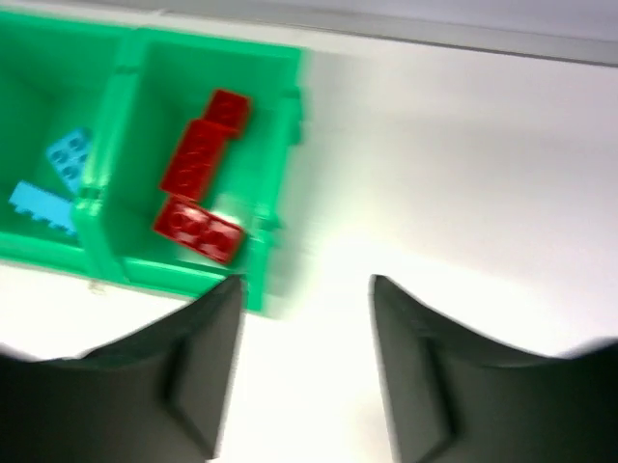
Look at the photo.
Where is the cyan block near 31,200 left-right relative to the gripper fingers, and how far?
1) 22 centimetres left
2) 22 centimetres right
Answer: 1)
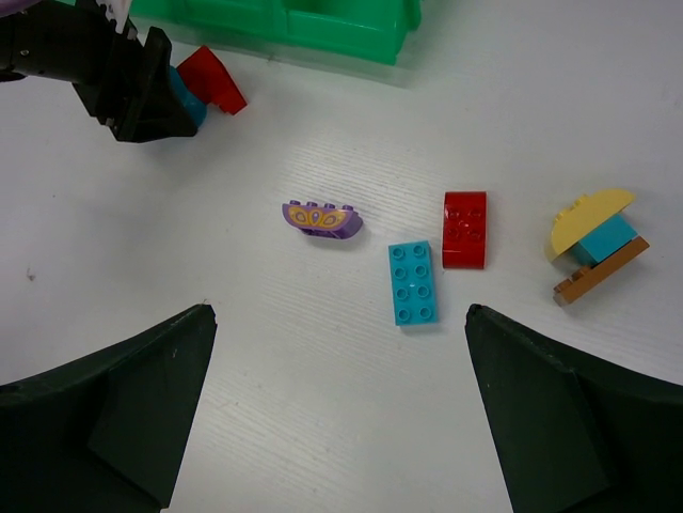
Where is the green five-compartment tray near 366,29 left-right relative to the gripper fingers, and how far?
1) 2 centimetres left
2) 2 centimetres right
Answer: 2)
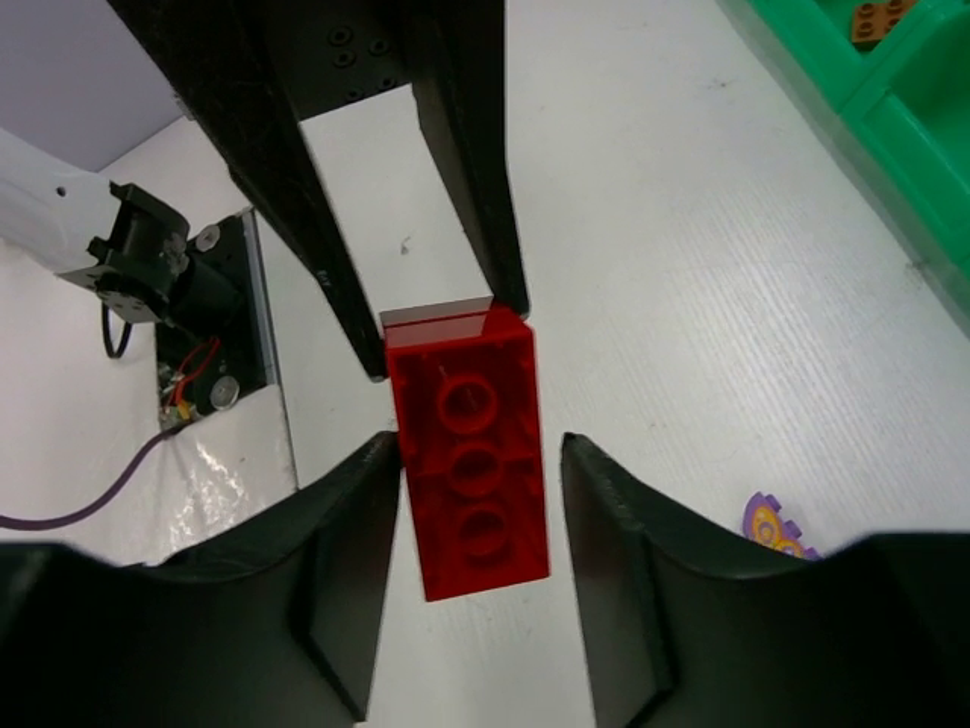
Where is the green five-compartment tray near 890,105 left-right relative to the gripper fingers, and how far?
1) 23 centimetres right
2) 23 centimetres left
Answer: 1)
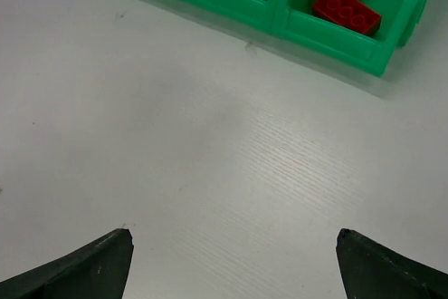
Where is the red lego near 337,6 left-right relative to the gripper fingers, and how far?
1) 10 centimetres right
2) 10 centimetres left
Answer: 1)
